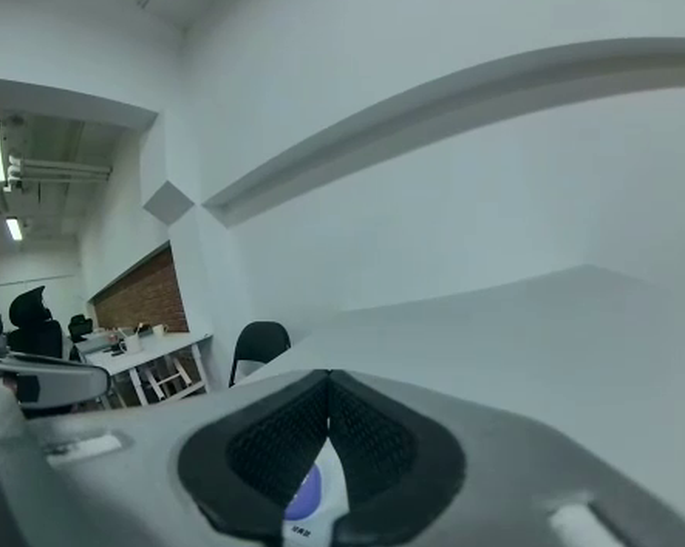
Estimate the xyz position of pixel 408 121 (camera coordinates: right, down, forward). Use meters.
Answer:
(0.259, -0.573, 0.764)

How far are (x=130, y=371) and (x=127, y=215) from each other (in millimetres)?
1899

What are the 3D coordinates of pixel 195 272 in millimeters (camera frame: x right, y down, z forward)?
(-838, 7, 1195)

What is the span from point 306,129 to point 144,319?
2747 mm

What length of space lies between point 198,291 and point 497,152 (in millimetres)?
1557

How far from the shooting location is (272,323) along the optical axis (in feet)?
3.176

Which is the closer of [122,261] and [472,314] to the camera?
[472,314]

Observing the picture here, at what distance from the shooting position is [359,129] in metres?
0.810

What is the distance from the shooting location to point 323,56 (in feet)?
2.307

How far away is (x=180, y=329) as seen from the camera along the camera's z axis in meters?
1.795

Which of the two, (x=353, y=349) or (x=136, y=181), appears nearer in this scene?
(x=353, y=349)

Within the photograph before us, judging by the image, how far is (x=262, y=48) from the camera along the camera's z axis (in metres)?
0.809

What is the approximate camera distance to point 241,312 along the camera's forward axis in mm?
1263

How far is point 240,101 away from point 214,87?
1.010 feet

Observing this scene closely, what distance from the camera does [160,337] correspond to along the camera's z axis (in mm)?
1289

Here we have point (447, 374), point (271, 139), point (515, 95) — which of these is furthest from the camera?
point (271, 139)

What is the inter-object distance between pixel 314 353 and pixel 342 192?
0.638 metres

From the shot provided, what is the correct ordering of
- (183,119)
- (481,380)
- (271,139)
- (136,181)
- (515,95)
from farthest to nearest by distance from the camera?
(136,181) → (183,119) → (271,139) → (515,95) → (481,380)

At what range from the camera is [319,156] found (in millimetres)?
942

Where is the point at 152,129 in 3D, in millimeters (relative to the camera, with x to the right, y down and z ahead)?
(-1186, -883, 1031)

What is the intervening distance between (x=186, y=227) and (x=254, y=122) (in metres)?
0.732

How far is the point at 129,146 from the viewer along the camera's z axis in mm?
1700

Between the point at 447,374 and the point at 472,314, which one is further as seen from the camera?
the point at 472,314
